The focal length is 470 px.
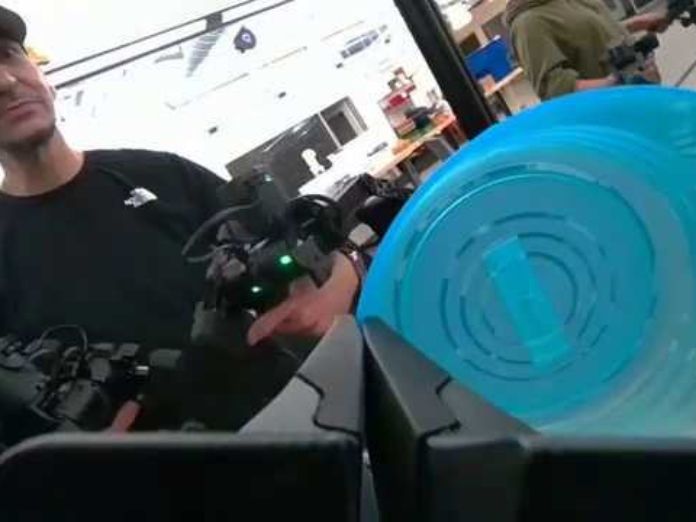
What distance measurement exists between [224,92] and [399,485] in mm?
4480

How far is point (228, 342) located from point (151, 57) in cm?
412.5

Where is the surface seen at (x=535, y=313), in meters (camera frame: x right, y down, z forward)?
(0.051, 0.015, 0.133)

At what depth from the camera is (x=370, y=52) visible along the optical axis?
4632 mm

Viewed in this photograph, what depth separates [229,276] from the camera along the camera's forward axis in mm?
579

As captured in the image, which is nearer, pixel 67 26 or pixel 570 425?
pixel 570 425

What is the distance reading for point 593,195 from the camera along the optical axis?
0.126 meters

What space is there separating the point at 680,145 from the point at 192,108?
4.370m

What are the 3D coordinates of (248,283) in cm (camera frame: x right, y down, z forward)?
(-12.5, 2.8, 58.4)

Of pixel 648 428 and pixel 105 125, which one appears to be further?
pixel 105 125

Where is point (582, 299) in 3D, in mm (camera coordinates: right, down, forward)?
(63, 10, 131)

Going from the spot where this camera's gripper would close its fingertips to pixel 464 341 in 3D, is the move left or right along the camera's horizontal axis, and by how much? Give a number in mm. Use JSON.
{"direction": "right", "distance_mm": 29}

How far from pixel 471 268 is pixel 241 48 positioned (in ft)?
15.143

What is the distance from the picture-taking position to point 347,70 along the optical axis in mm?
4530

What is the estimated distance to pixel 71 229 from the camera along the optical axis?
0.769m

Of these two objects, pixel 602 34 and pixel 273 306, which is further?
pixel 602 34

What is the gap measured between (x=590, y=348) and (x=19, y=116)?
875 mm

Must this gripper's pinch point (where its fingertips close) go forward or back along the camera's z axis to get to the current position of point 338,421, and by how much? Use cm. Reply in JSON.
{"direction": "back", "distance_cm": 4.8}

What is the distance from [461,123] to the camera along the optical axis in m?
0.610

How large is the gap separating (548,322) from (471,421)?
8.0 cm

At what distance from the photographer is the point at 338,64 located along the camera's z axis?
450.4cm

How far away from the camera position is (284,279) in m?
0.583

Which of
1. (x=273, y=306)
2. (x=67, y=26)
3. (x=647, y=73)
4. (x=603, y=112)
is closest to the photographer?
(x=603, y=112)

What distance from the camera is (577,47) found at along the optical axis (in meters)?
1.914

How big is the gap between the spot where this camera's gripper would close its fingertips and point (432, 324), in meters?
0.032

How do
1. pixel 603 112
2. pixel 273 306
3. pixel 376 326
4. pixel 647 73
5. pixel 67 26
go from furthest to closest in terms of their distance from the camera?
pixel 67 26 → pixel 647 73 → pixel 273 306 → pixel 603 112 → pixel 376 326

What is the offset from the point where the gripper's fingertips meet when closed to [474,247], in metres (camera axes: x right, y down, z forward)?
(0.031, -0.022, 0.023)
